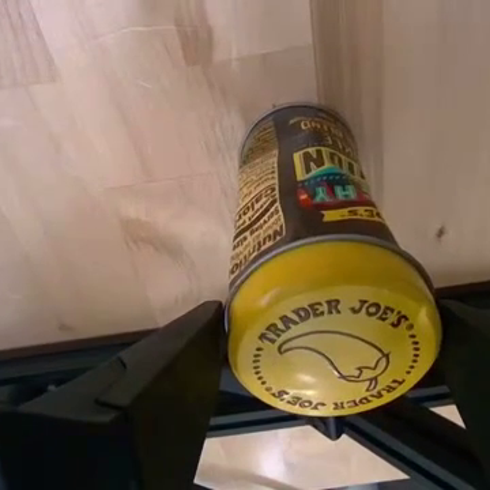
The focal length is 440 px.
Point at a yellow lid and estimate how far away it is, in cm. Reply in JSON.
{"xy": [335, 320], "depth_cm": 8.7}
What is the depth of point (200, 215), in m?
0.192
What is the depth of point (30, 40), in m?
0.149
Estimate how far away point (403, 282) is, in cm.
8.6
